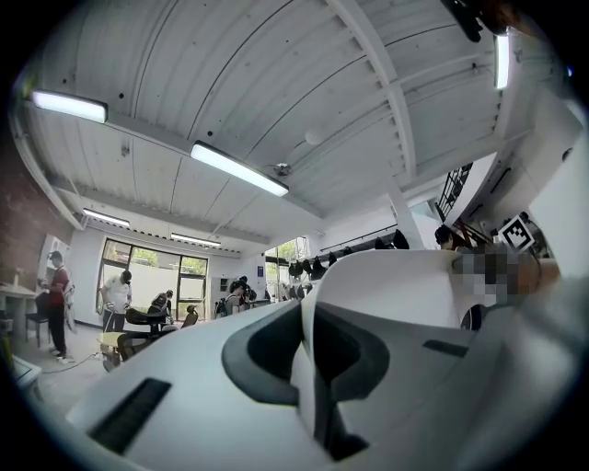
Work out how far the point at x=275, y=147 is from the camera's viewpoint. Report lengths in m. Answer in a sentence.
Measured from the camera, the point at x=275, y=147 is 1.502 metres away.
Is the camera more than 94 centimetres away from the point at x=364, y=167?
Yes.
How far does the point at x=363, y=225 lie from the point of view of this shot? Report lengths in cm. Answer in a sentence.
From where the picture was taken, the point at x=363, y=225 is about 737.2 centimetres away.
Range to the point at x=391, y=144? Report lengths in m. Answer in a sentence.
The point at x=391, y=144 appears at a camera distance of 1.498 metres.
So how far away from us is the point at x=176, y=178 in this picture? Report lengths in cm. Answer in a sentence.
The range from the camera to the point at x=176, y=178 is 158.3 centimetres.
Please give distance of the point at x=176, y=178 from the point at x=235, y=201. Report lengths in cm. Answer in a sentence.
In the real scene, the point at x=176, y=178 and the point at x=235, y=201 are separated by 103.0 centimetres, point to point.
